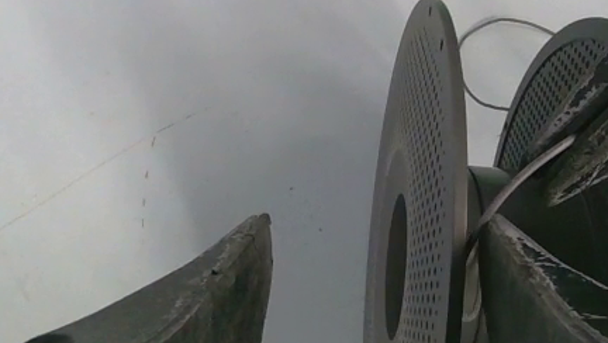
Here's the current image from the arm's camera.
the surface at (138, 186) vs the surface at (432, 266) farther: the surface at (138, 186)
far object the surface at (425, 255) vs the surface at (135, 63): the surface at (135, 63)
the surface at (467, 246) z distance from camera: 5 inches
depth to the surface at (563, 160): 5 inches
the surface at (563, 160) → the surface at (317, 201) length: 8 inches
